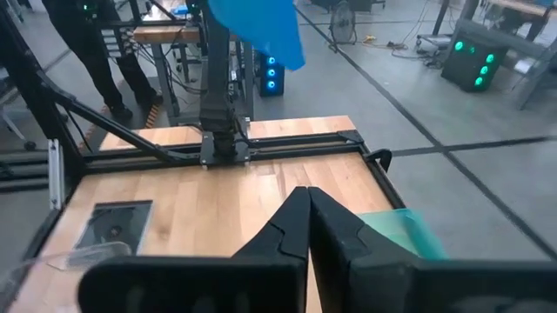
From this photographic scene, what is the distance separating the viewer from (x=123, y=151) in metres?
0.728

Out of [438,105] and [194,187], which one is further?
[438,105]

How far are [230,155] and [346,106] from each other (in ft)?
7.384

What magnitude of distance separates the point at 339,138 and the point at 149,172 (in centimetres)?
52.0

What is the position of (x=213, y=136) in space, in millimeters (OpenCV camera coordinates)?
(-160, -46, 707)

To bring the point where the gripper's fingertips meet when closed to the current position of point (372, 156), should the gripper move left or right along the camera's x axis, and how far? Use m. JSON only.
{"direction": "right", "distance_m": 0.240}

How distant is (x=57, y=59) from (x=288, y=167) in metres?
3.872

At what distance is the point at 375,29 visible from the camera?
4.702 m

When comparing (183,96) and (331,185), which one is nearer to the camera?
(331,185)

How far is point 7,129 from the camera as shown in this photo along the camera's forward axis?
221.3 centimetres

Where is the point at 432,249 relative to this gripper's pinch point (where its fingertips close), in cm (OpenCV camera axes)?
(27.5, 15.5, 40.2)

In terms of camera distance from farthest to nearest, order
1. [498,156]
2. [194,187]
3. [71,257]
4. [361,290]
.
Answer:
[498,156]
[194,187]
[71,257]
[361,290]

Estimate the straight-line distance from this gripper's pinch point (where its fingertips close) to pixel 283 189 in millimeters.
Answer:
561

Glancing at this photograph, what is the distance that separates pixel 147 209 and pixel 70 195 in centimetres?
19.8

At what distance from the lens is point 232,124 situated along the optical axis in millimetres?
679

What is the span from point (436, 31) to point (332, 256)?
5.164 m

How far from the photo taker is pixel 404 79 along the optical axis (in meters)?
3.316

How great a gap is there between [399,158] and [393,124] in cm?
49.5

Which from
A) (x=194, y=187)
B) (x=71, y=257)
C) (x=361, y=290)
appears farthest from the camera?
(x=194, y=187)

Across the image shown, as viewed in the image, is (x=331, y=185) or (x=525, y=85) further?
(x=525, y=85)

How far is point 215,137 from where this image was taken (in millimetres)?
704

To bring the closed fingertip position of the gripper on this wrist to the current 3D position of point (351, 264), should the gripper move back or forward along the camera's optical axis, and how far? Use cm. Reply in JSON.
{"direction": "back", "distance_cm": 5.2}

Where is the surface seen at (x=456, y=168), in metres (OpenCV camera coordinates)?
(1.348, 0.098, 2.084)

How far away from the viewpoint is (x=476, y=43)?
299.3cm

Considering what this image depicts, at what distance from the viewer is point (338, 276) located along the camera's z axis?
0.066 metres

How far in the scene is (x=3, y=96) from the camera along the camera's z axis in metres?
2.454

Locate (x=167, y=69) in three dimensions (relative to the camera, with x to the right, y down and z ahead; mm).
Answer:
(-743, -578, 1889)
